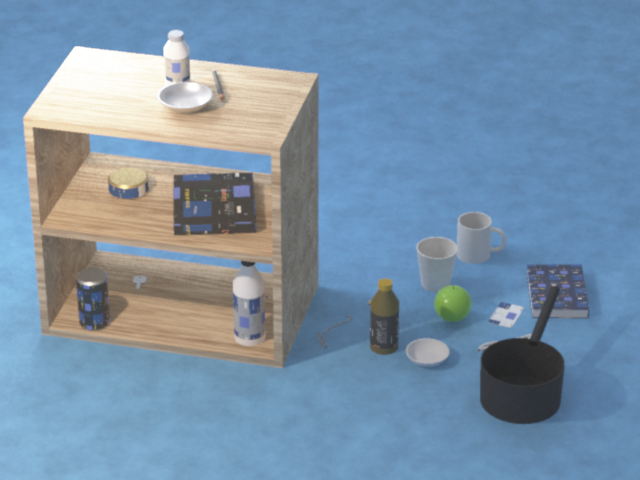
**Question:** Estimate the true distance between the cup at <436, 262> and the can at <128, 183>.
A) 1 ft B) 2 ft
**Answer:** B

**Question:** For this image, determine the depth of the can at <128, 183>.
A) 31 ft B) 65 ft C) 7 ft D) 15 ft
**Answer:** D

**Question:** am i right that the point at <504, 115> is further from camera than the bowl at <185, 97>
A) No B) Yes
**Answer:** B

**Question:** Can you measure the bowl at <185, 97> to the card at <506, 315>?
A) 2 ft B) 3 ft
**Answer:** B

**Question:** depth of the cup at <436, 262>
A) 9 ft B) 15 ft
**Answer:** B

